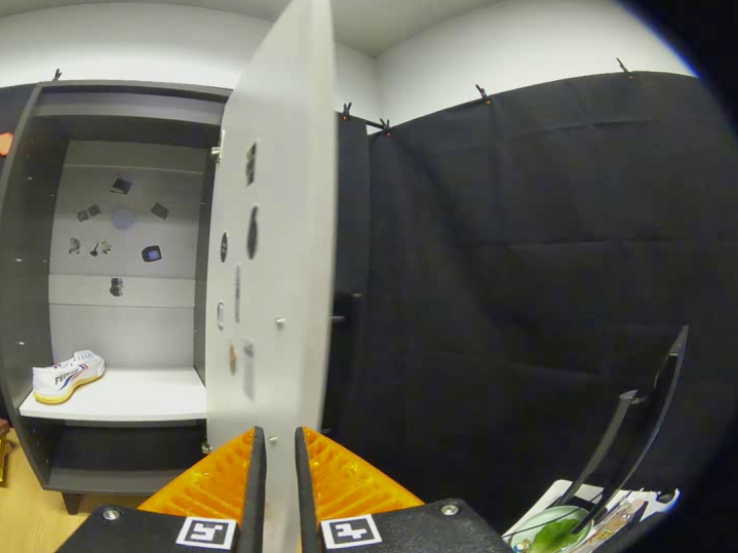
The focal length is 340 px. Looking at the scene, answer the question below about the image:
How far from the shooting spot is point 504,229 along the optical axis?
0.891m

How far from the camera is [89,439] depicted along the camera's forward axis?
45.5 cm

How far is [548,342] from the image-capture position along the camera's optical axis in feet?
2.507

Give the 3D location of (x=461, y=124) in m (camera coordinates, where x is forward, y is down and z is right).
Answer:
(0.996, -0.572, 0.341)

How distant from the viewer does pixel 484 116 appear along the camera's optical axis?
92.7 cm

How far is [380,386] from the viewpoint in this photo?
113.2 centimetres

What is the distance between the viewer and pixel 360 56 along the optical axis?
1502 millimetres

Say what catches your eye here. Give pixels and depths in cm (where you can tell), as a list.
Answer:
- grey shoe cabinet [20,247]: 31.8 cm
- white shoe [70,374]: 36.2 cm
- glass bowl [548,535]
- tilted black stand [643,417]
- white shelf [141,400]: 42.3 cm

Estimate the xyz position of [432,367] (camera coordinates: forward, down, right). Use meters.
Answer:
(1.002, 0.317, 0.209)

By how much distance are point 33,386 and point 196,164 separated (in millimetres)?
678

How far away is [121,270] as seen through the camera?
1.948 feet

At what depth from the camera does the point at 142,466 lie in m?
0.445

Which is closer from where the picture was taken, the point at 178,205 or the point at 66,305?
the point at 66,305

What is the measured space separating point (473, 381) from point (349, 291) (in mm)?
523

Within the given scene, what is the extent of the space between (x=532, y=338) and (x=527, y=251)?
0.830 ft

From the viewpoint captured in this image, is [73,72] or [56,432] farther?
[73,72]

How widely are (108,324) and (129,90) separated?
0.563m
